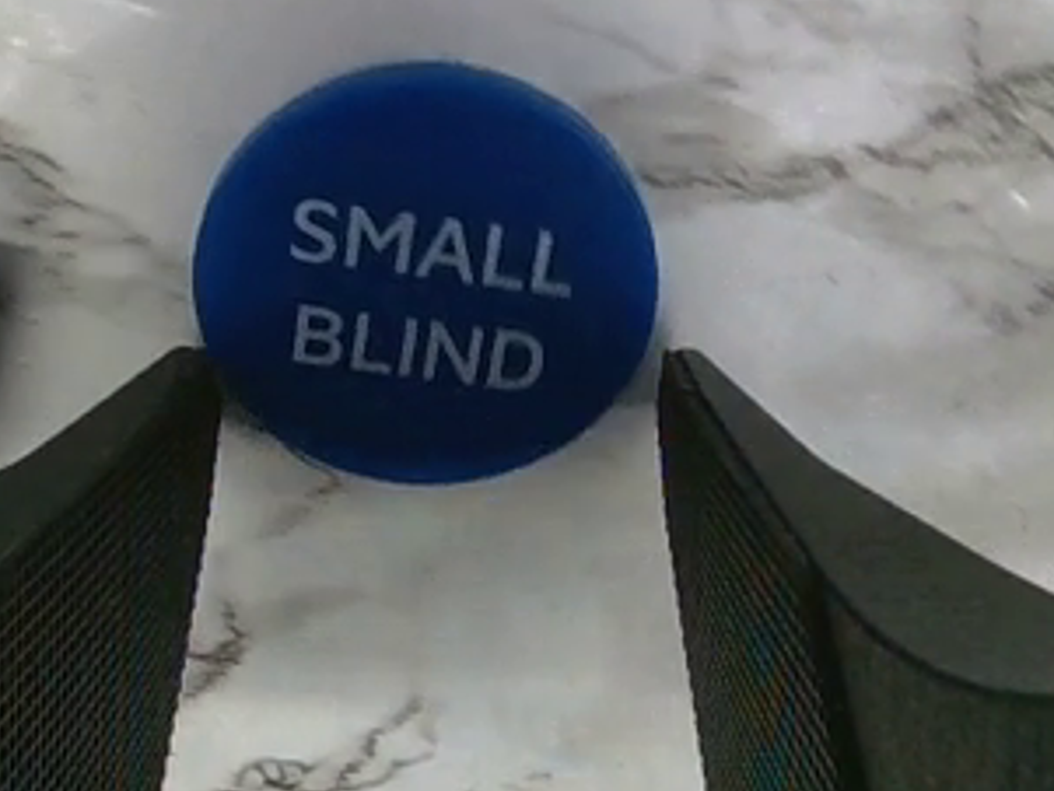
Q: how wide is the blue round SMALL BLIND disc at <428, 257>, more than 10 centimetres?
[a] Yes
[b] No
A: b
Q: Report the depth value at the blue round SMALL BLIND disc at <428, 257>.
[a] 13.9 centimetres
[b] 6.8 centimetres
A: a
